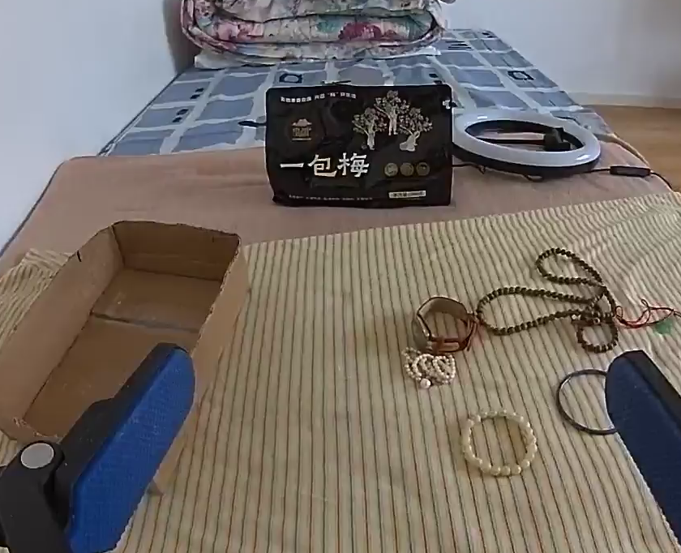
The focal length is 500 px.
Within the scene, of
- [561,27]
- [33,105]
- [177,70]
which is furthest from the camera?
[561,27]

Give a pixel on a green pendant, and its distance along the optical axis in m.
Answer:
(657, 318), 0.431 m

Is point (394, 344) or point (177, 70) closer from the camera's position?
point (394, 344)

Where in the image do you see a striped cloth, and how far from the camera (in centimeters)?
(313, 469), 35.1 centimeters

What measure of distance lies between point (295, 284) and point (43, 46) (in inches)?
23.19

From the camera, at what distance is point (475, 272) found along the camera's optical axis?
51.1 centimetres

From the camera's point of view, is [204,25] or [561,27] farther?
[561,27]

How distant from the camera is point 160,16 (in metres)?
1.12

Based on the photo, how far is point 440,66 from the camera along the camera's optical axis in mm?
1192

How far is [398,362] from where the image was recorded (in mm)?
428

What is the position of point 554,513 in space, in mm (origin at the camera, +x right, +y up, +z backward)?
(142, -171, -299)

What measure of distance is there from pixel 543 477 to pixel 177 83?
4.049 ft

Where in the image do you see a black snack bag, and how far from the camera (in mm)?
(359, 156), 609 mm

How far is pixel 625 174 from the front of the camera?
2.181ft

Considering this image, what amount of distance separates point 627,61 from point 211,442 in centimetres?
209.2

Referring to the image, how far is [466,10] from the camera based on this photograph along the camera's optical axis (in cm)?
159.6

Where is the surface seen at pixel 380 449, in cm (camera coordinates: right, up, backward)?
(2.7, -13.1, -36.0)

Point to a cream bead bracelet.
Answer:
(499, 444)

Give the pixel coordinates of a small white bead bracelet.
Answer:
(430,366)

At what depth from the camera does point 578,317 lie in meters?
0.45

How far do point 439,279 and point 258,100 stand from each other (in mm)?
695

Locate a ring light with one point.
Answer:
[528, 139]

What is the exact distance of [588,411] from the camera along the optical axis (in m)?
0.36
